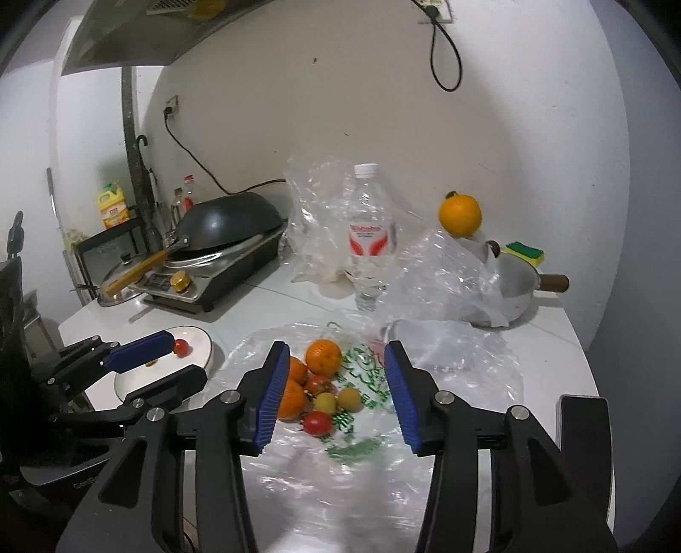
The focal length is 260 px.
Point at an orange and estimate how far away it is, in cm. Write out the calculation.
Location: (322, 356)
Edge pixels: (305, 354), (341, 360)
Size in the image = √((341 − 305)² + (360 − 354)²) = 36 px
Real size ≈ 4.2 cm
Depth = focal length × real size / size in the image = 260 × 4.2 / 36 = 30.3 cm
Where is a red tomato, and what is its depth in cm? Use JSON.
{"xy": [318, 423], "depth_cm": 22.2}
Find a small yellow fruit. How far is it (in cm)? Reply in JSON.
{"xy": [348, 398], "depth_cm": 24.7}
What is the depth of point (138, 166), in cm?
89.5
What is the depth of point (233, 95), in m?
0.650
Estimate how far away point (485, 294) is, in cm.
22.4
